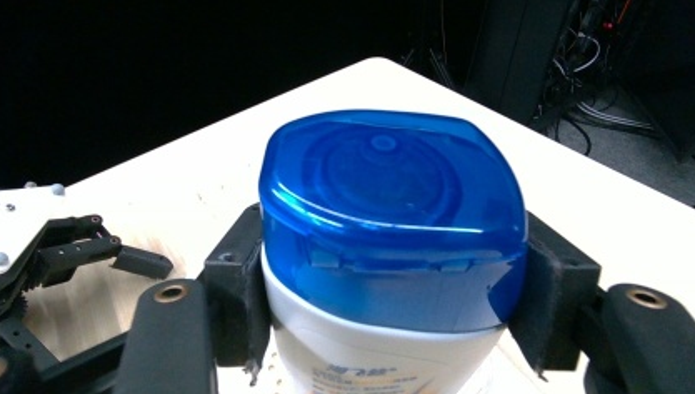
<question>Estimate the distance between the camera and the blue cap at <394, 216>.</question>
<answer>2.5 in</answer>
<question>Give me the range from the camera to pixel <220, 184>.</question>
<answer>14.9 in</answer>
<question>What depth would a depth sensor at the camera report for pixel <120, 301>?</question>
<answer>11.6 in</answer>
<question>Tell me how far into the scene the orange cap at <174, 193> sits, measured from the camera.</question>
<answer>No orange cap in this image</answer>
